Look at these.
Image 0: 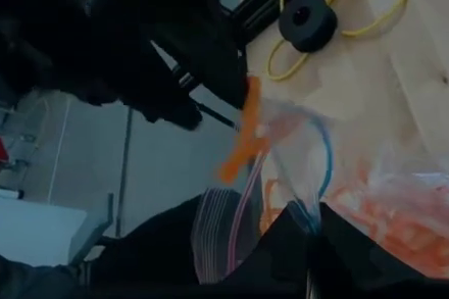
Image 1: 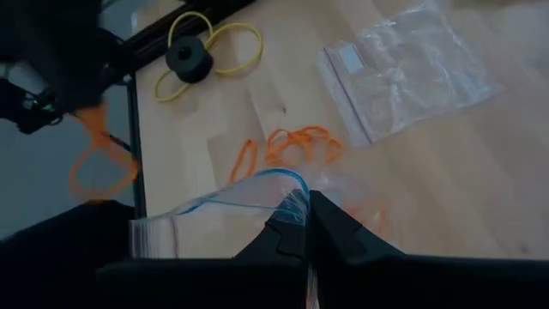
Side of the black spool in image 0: right.
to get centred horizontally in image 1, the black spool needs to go right.
